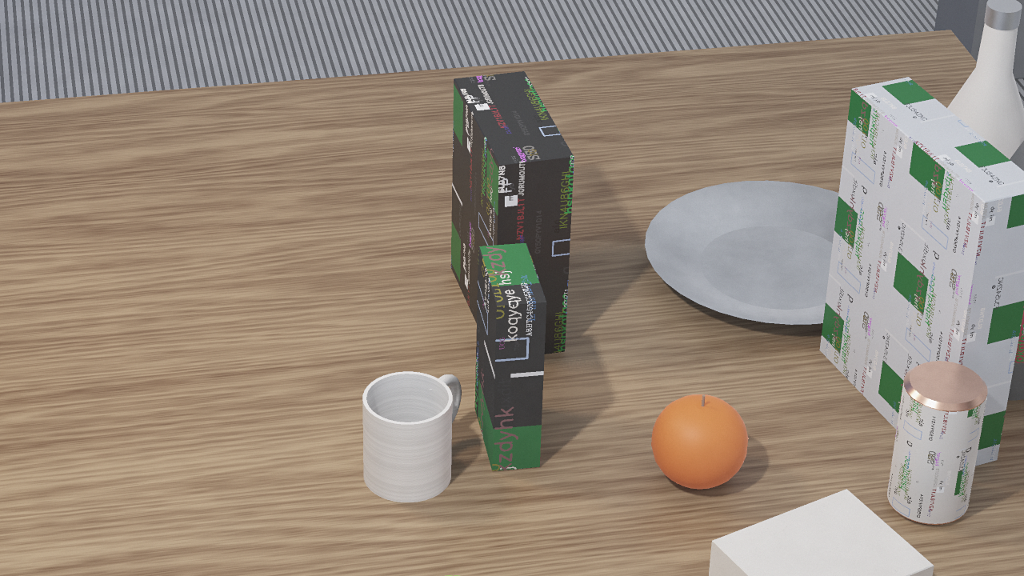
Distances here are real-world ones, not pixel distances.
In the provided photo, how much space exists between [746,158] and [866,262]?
1.357 feet

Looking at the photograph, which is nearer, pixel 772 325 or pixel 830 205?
pixel 772 325

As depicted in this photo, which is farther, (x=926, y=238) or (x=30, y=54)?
(x=30, y=54)

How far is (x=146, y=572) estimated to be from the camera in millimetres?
1805

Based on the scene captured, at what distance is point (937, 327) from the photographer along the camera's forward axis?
6.196ft

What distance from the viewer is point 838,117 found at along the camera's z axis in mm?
2443

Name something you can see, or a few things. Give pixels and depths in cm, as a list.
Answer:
- mug (409, 434): 184.8 cm
- box (511, 187): 195.9 cm

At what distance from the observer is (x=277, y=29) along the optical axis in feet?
12.994

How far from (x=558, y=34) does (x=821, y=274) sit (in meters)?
1.855

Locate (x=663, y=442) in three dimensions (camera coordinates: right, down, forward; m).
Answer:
(0.123, 0.125, 1.880)

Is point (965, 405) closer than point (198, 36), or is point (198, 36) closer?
point (965, 405)

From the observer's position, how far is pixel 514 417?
1895 millimetres

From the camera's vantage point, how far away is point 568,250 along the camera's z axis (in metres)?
2.010

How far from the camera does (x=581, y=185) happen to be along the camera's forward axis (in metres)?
2.313

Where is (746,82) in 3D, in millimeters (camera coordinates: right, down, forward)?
(252, -221, 2502)

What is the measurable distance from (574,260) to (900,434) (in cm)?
44.8

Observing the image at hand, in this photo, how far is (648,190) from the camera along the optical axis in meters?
2.307

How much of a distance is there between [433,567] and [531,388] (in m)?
0.170
